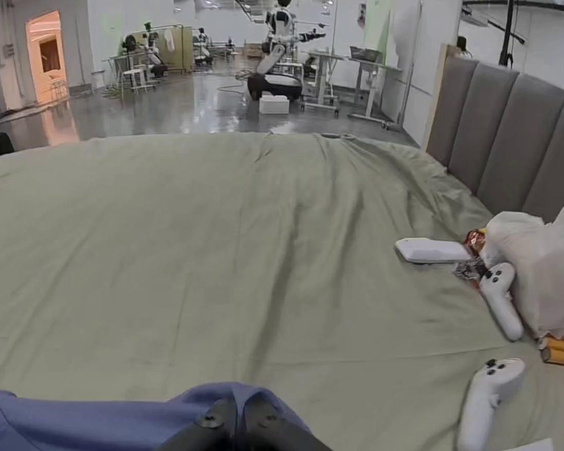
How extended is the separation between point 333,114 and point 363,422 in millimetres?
3666

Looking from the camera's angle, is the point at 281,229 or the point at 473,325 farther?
the point at 281,229

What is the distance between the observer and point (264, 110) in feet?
10.332

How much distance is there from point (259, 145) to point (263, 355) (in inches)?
24.79

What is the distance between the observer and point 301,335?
30.7 centimetres

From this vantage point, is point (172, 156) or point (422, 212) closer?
point (422, 212)

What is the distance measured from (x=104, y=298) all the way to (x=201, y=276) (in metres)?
0.131

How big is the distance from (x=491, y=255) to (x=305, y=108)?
11.372ft

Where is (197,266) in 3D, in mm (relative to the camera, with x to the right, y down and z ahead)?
(-114, 54, 383)

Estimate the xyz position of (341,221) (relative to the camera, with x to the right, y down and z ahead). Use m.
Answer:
(0.101, -0.008, 0.501)

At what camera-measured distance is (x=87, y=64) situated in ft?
15.849

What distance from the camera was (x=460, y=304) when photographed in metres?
0.371

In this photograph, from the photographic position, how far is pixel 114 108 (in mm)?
3711

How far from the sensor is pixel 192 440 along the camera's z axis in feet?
0.201

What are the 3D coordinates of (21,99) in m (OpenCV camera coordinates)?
(-5.783, -3.284, 4.616)

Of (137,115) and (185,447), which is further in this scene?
(137,115)

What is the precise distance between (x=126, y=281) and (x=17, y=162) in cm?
84.5

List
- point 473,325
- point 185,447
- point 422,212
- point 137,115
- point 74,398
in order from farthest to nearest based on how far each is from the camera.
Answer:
point 137,115, point 422,212, point 473,325, point 74,398, point 185,447

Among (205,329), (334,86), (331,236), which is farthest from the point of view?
(334,86)

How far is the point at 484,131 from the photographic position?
62.4 cm

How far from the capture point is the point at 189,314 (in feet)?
1.028

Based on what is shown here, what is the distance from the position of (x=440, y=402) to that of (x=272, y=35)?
13.238 ft

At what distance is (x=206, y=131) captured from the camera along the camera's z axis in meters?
2.678
